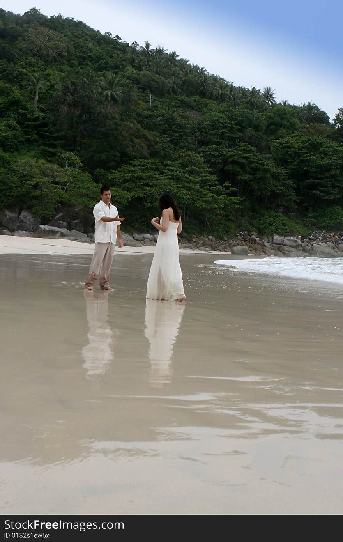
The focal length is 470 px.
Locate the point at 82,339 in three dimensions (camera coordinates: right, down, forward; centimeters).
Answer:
(-65, 50, 341)

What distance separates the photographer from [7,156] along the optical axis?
111ft

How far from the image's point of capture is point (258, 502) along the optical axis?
1390 millimetres

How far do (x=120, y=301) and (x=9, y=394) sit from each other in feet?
12.5

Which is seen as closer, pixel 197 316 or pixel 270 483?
pixel 270 483

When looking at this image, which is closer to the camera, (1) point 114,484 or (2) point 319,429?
(1) point 114,484

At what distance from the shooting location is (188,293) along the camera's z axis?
719cm

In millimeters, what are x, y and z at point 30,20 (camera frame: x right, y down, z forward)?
(-23547, -41735, 77875)

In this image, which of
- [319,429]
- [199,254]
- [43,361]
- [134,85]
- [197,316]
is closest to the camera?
[319,429]

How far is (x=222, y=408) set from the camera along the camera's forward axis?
2.12m

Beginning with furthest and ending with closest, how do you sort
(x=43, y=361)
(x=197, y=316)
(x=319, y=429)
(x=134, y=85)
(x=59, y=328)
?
(x=134, y=85) > (x=197, y=316) > (x=59, y=328) > (x=43, y=361) > (x=319, y=429)

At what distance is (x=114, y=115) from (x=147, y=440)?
132ft

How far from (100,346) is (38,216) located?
29.3 m

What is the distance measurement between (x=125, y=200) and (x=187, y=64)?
52.8 metres

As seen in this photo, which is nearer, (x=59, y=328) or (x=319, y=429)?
(x=319, y=429)

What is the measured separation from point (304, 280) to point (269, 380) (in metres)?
8.50

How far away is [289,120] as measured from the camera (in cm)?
5512

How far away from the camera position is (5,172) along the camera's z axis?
104 feet

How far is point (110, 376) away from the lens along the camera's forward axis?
8.21 ft

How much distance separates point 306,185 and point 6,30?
4926 cm

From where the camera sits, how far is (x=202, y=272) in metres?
11.9

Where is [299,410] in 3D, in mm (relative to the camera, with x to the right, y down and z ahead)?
(592, 642, 2160)

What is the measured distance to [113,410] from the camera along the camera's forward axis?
201 cm
